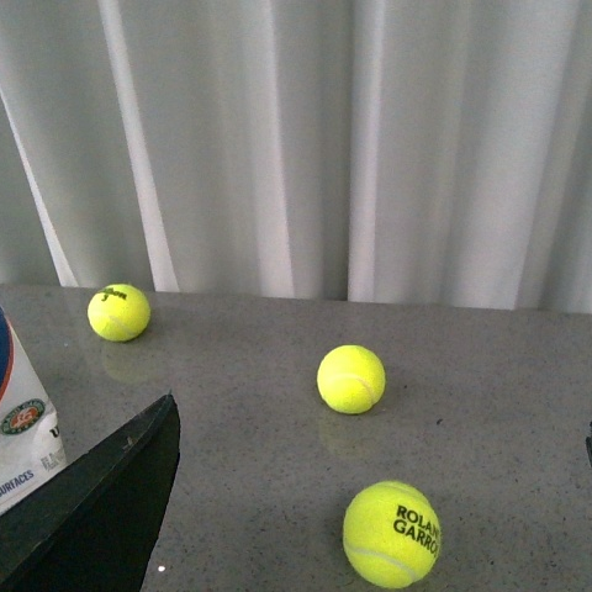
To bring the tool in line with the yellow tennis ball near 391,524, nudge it right.
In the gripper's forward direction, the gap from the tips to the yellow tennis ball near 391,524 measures 127 millimetres.
